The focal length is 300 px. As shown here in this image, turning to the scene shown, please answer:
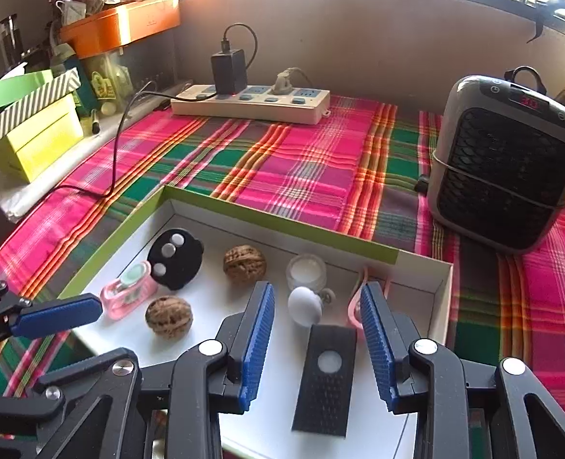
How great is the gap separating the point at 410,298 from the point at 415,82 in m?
0.386

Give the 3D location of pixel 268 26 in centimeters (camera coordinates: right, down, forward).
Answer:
(-3.6, -37.0, 46.0)

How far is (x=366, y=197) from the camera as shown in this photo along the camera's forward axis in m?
0.270

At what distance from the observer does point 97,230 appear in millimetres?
271

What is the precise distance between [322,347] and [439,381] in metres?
0.099

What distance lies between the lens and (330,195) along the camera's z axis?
27.6 cm

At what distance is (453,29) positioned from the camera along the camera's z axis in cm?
32.6

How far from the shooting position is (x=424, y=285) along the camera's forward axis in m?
0.186

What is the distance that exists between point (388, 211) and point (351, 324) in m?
0.126

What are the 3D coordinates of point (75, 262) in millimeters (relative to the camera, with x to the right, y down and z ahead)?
(-205, 34, 242)

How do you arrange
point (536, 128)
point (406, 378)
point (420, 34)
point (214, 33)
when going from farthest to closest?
point (214, 33), point (420, 34), point (536, 128), point (406, 378)

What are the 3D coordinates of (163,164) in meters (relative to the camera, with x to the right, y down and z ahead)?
(-0.147, -0.077, 0.342)

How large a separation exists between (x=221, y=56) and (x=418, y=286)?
1.292 feet

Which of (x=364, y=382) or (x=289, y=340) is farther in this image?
(x=289, y=340)

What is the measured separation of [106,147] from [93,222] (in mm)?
182

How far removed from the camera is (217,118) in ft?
1.396

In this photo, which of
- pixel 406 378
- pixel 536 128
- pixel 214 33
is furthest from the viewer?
pixel 214 33

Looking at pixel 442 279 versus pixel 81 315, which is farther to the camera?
pixel 442 279

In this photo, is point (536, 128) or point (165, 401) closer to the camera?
point (165, 401)

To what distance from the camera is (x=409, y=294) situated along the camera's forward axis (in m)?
0.192

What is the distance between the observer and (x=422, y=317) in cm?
17.9

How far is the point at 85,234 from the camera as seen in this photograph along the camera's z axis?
0.269 metres

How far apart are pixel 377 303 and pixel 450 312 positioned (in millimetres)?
122
